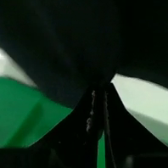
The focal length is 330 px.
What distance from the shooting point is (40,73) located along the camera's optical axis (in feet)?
0.60

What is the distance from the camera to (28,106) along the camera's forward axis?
22.9 cm

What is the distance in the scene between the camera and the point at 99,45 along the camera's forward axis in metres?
0.14

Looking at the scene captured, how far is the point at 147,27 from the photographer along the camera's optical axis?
0.405ft

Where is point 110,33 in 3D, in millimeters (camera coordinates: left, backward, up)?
(-11, -130, 20)

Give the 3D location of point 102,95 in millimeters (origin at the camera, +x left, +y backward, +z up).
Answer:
(-7, -128, -4)

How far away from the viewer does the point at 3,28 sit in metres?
0.17

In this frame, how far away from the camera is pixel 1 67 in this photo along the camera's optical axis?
244mm

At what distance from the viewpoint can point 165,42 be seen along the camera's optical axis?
0.12 m

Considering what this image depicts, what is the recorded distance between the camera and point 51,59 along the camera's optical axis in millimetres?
164

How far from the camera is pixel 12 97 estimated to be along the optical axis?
23.8 centimetres
